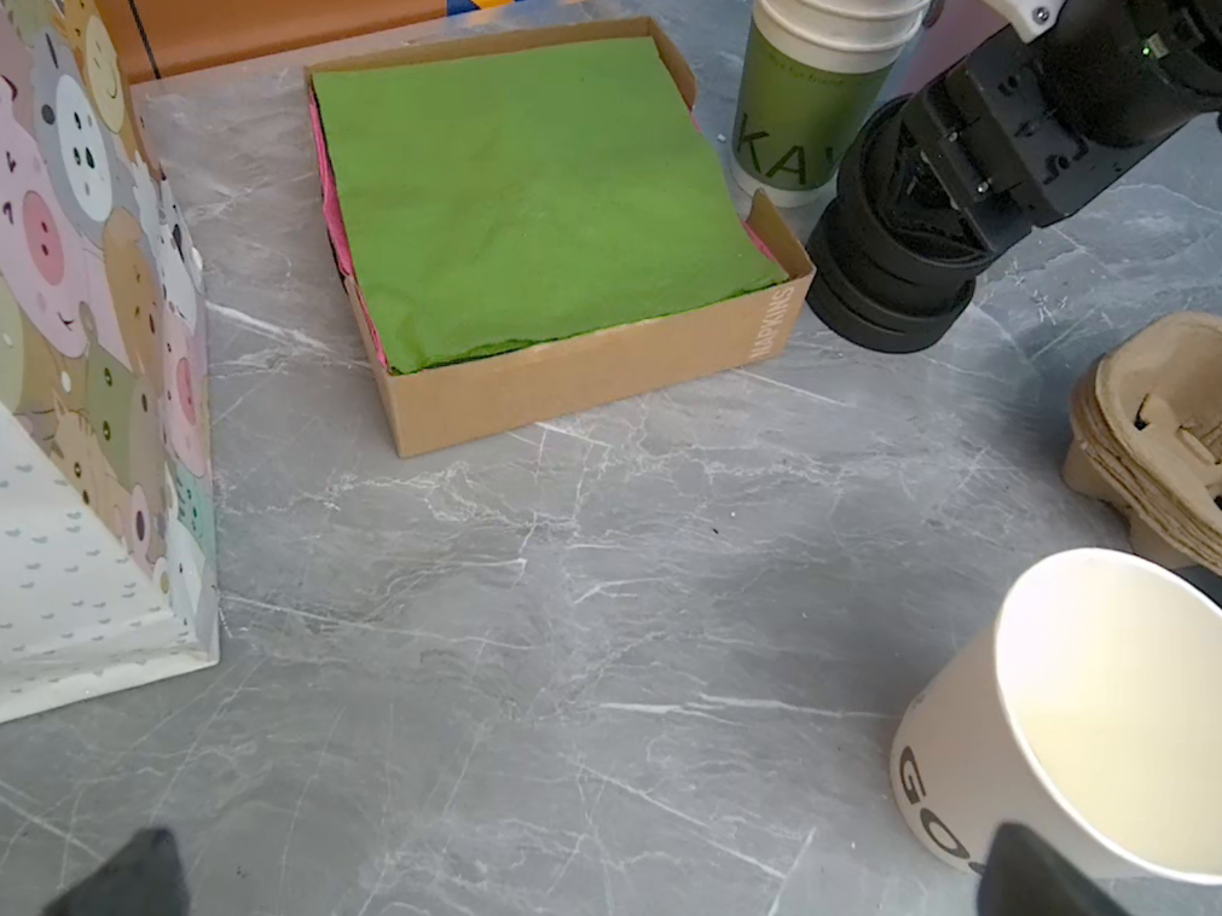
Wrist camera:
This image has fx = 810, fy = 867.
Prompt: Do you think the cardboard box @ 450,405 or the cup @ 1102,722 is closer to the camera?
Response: The cup.

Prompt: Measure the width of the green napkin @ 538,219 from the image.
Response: About 20 centimeters.

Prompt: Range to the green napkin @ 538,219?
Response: About 40 centimeters.

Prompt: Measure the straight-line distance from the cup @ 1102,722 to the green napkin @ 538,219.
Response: About 30 centimeters.

